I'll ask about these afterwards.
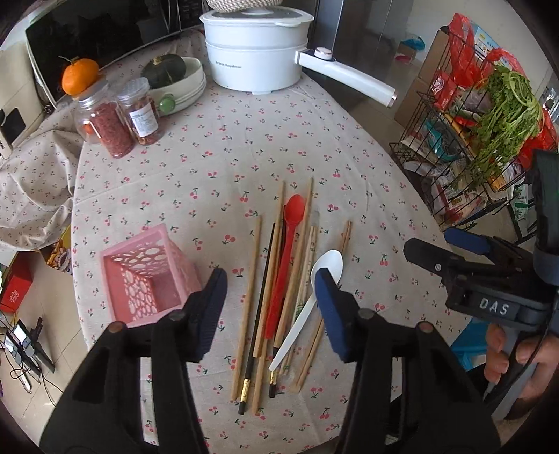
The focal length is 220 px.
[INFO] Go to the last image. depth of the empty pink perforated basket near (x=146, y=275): 223mm
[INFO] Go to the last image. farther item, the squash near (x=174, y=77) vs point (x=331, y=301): The squash near (x=174, y=77)
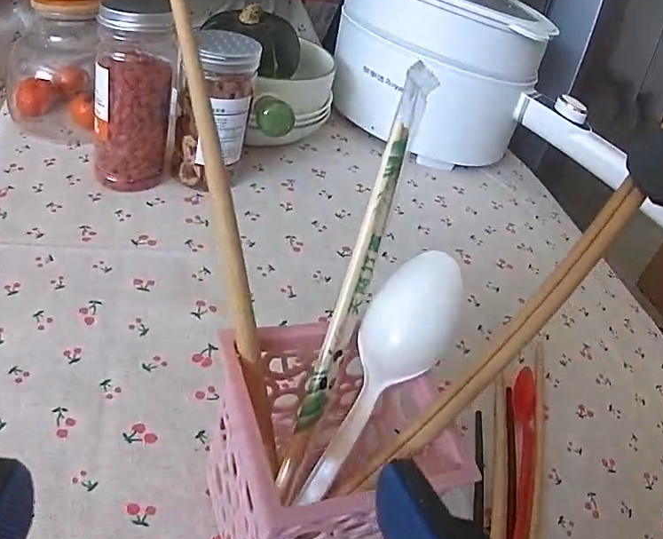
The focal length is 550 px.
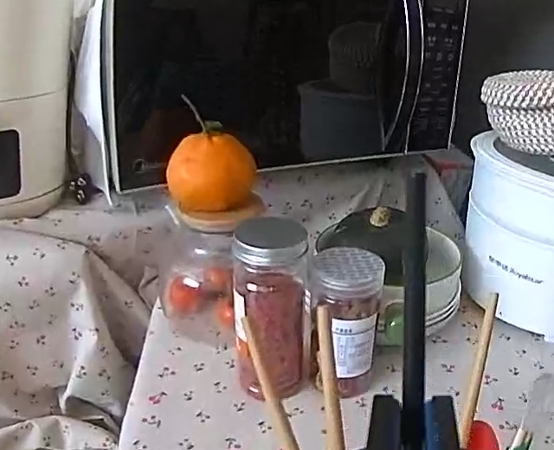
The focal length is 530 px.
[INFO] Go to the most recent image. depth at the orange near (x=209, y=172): 465mm
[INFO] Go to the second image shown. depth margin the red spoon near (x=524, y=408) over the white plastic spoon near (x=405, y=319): 161mm
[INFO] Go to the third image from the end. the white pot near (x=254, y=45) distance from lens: 292mm
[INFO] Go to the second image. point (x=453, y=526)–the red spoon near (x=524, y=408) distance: 269mm
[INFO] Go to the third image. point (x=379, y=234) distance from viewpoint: 506mm
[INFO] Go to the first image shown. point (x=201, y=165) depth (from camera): 320mm
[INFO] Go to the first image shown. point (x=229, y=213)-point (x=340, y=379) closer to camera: Point (x=340, y=379)
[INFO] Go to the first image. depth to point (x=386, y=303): 235mm
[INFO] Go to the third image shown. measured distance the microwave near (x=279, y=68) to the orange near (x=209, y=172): 178mm
